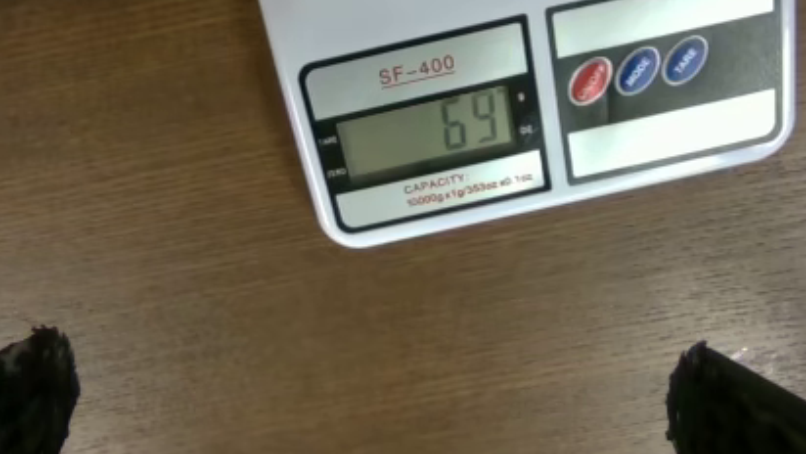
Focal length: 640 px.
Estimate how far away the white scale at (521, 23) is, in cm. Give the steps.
Physical size ≈ 15.5 cm
Edge pixels: (265, 23), (795, 23)
Size in pixels = 795 − 265 = 530 px
Distance from the camera = focal length × physical size / size in pixels = 640 × 15.5 / 530 = 18.7 cm
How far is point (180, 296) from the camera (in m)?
0.224
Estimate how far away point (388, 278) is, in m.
0.223
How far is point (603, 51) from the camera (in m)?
0.187
